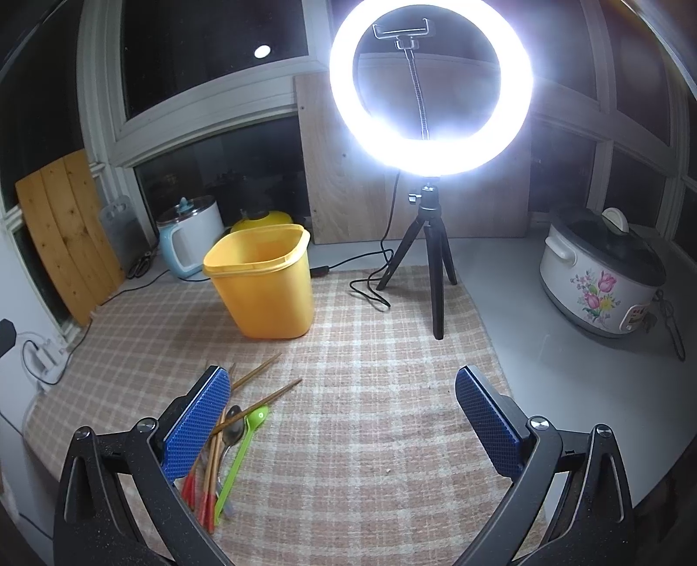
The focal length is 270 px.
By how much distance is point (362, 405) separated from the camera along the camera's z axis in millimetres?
294

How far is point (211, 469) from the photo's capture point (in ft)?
0.719

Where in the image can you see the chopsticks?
(257,405)

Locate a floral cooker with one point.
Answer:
[602, 286]

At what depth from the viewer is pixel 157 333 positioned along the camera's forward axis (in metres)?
0.423

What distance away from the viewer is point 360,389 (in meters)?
0.313

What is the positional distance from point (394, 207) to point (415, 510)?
556mm

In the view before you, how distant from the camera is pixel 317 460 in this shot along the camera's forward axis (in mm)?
243

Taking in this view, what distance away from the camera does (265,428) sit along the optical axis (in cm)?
27.7

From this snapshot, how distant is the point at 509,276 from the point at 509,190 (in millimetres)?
231

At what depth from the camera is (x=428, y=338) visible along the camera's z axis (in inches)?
14.38

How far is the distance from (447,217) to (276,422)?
1.774 feet

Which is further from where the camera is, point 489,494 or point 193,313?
point 193,313

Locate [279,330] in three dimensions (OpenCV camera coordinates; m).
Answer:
(-0.094, 0.059, 0.377)

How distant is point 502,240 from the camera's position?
57.2 cm

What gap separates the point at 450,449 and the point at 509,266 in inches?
15.90

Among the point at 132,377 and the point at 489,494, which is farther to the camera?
the point at 132,377

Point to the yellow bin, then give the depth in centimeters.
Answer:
(265, 288), 32.2 centimeters

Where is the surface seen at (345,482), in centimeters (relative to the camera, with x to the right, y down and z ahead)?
(0.1, 19.4, 22.0)
